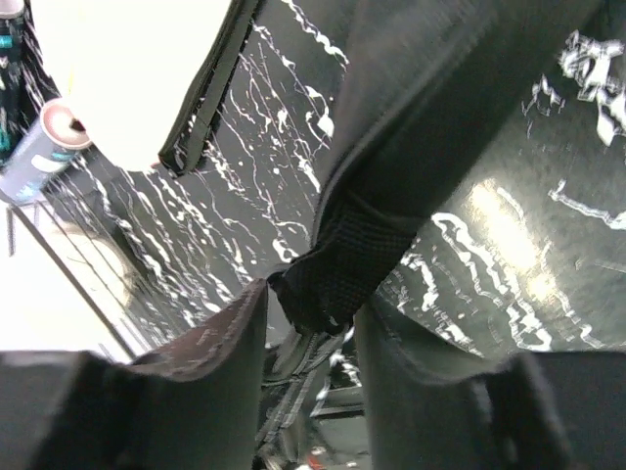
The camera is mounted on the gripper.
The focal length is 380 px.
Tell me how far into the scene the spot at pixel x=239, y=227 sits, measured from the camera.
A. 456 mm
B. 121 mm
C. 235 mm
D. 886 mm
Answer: A.
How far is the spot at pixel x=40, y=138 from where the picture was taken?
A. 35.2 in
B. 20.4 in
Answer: B.
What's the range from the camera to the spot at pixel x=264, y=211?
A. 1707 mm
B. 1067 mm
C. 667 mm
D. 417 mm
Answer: D.
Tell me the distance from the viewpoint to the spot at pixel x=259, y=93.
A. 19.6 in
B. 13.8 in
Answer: B.
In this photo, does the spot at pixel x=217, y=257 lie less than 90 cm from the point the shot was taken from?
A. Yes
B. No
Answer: A.
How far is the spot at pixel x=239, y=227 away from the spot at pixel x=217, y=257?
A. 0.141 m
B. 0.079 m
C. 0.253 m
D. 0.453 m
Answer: B.
